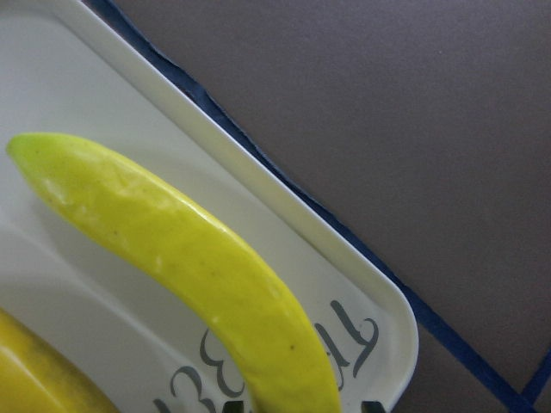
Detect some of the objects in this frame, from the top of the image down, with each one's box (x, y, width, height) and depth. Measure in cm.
white tray: [0, 0, 418, 413], 18.3 cm
blue tape: [87, 0, 464, 413], 20.4 cm
yellow banana: [7, 133, 334, 280], 14.7 cm
yellow banana: [0, 308, 118, 105], 13.7 cm

